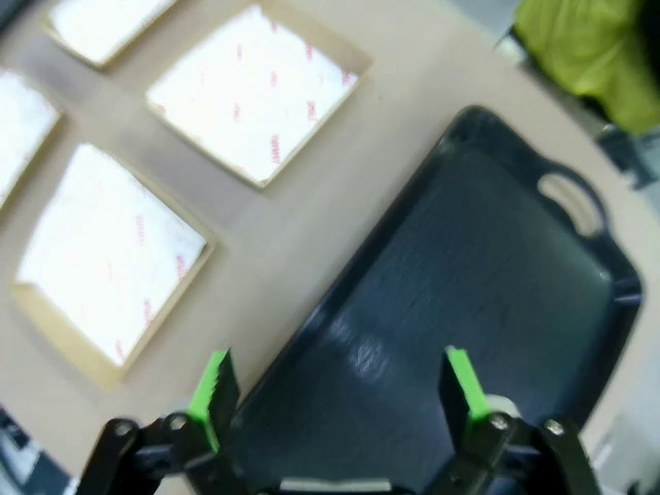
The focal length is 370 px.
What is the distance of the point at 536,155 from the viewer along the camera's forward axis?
0.295 m

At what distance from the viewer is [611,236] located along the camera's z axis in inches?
11.91

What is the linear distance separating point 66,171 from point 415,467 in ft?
1.296

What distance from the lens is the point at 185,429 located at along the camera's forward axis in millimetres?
88

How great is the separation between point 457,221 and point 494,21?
4.036 feet

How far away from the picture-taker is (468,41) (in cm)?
32.9

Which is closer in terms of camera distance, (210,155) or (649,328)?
(210,155)

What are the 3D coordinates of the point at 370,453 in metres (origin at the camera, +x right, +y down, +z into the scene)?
(0.032, 0.161, 0.275)

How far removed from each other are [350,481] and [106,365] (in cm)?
22.1

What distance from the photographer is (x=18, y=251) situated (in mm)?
252

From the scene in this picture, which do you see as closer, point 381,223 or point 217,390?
point 217,390

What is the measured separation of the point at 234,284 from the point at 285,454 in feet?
0.461

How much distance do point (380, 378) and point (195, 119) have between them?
258 mm

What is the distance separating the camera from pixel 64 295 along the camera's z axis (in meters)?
0.256

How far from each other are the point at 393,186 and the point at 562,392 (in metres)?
0.261

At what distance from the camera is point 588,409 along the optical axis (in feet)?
0.936

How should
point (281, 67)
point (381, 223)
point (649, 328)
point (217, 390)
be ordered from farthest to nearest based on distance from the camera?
point (649, 328) → point (281, 67) → point (381, 223) → point (217, 390)

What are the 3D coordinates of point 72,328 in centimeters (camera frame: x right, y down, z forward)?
(-21.6, 6.1, 25.6)

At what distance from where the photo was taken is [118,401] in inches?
10.12

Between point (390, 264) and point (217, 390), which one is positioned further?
point (390, 264)

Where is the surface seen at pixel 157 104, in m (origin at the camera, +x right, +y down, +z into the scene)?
(-0.149, -0.129, 0.279)

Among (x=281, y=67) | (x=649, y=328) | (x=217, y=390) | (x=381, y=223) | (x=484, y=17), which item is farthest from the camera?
(x=484, y=17)

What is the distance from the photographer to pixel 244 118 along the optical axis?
0.945 ft
